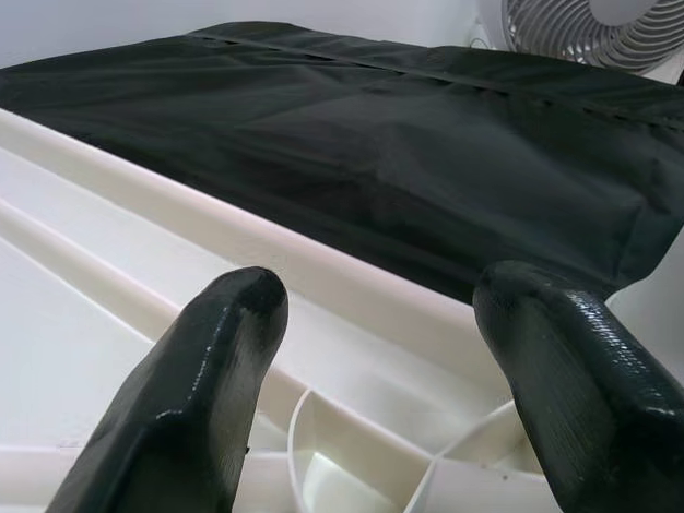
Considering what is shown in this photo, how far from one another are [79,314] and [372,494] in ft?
0.42

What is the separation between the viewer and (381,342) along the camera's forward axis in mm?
156

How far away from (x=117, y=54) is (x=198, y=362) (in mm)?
529

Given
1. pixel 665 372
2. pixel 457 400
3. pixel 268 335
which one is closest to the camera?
pixel 665 372

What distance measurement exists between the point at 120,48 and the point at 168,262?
405 millimetres

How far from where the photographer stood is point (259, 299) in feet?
0.28

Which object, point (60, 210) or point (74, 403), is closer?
point (74, 403)

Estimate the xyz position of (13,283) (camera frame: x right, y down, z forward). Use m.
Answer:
(-0.140, 0.011, 0.188)

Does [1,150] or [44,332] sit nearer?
[44,332]

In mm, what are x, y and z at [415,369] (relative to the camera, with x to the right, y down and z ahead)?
(24, 37, 145)

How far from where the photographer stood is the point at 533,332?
0.248ft

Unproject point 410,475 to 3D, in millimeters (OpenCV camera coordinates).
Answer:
(18, 56, 113)

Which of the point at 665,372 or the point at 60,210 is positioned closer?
the point at 665,372

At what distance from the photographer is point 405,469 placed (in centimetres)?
11.5

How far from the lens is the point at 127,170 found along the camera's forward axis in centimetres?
22.7

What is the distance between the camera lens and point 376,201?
0.766ft

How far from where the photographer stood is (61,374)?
151 mm

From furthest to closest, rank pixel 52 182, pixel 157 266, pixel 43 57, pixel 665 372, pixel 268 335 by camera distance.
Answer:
1. pixel 43 57
2. pixel 52 182
3. pixel 157 266
4. pixel 268 335
5. pixel 665 372

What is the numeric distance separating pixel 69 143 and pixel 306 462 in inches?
9.11

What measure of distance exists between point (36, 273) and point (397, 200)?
0.563 feet

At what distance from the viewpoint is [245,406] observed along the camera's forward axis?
0.244 feet

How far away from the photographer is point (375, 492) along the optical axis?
11.7cm

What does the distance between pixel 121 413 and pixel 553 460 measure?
66 millimetres
